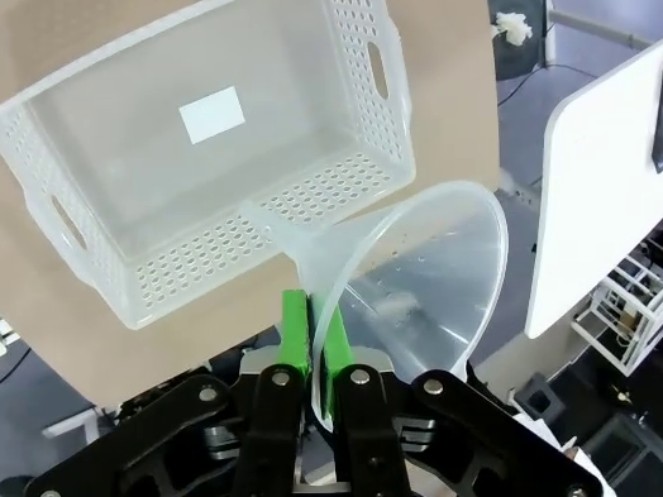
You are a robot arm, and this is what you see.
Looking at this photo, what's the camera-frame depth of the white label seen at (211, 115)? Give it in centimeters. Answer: Looks like 38.1 cm.
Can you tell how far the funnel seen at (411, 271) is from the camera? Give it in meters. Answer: Looks like 0.182 m.
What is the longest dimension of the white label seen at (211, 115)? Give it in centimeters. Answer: Estimated 4.9 cm.
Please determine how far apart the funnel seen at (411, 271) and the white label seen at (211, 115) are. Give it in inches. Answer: About 10.0 in, straight-line.
